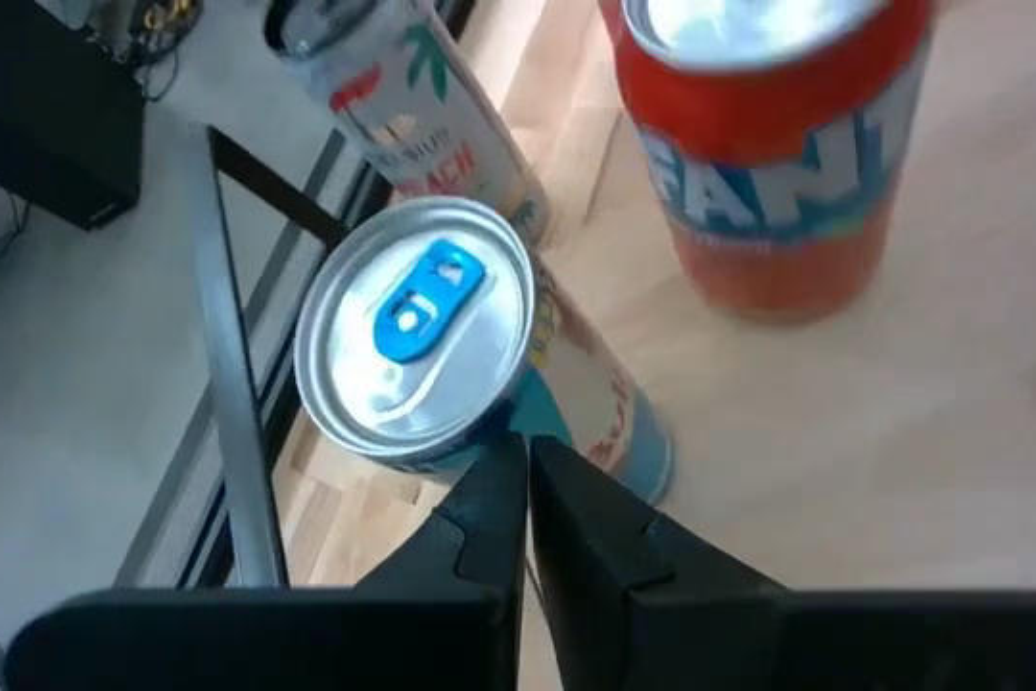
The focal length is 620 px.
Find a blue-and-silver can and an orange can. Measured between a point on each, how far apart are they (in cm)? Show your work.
Blue-and-silver can: at (449, 346), depth ≈ 11.3 cm
Orange can: at (774, 83), depth ≈ 11.8 cm
Difference across the image ≈ 8.0 cm
Depth difference = 11.8 - 11.3 = 0.5 cm
Total distance = √(difference across the image² + depth difference²) = √(8.0² + 0.5²) = 8.0 cm
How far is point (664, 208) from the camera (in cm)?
17.8
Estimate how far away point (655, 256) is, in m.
0.244
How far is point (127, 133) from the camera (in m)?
2.180
